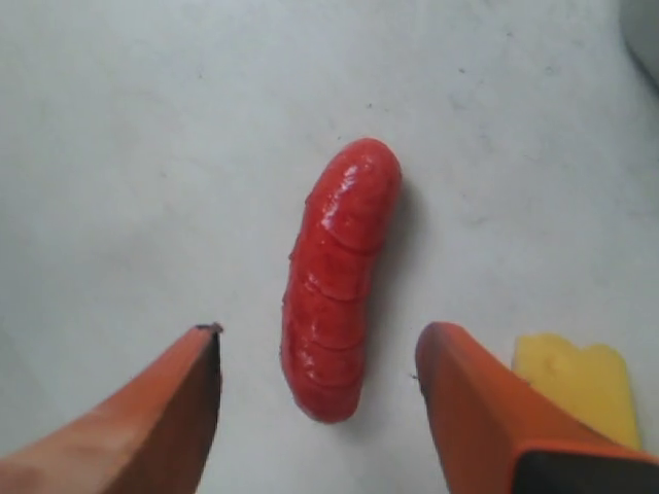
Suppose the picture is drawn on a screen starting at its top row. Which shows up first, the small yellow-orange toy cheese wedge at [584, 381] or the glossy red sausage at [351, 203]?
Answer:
The glossy red sausage
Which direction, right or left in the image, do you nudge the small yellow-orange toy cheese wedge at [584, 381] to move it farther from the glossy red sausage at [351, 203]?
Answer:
Right
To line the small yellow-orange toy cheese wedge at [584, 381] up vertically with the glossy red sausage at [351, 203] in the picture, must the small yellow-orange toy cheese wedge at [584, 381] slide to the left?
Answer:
Yes
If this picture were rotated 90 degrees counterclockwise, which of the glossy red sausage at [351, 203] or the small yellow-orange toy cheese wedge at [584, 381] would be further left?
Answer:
The glossy red sausage
